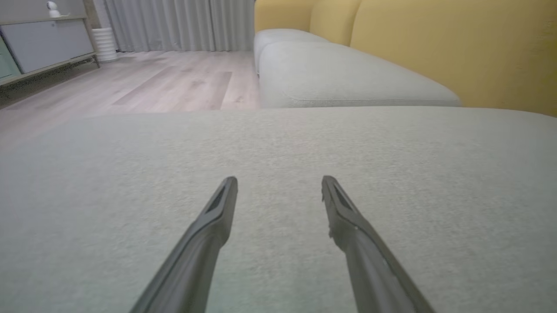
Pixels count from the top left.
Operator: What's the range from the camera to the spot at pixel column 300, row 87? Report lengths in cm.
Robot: 58.2 cm.
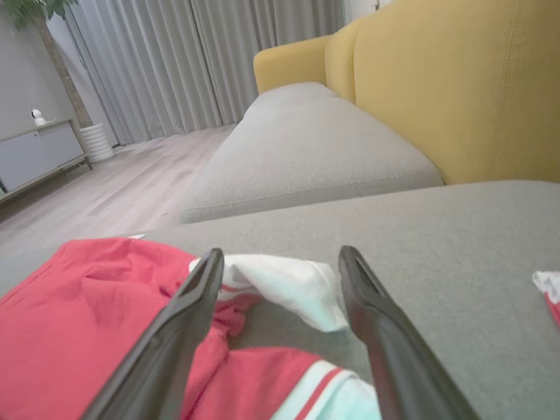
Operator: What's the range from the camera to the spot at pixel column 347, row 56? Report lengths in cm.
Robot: 152.7 cm.
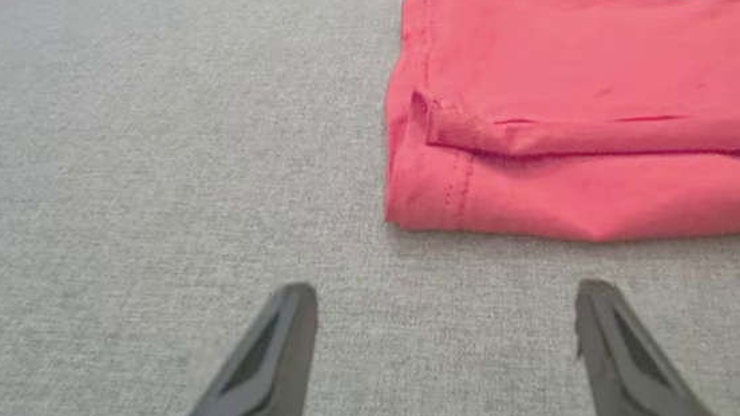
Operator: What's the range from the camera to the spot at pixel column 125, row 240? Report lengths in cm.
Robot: 20.9 cm.
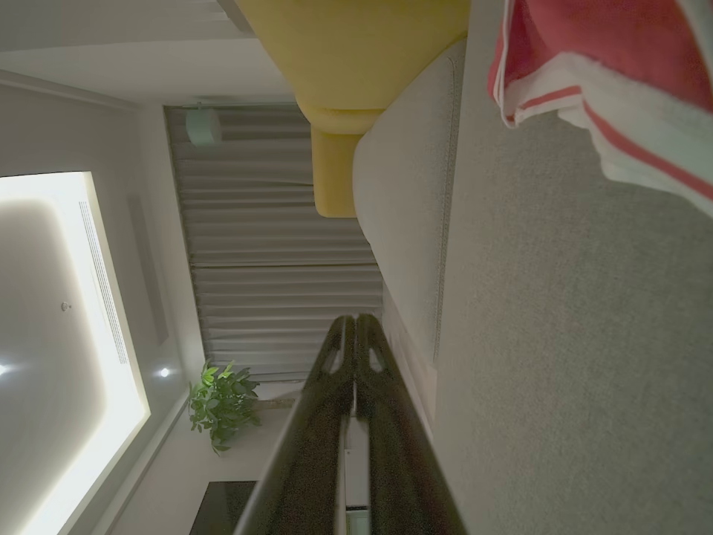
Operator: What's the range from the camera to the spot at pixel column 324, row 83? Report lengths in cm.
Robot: 101.1 cm.
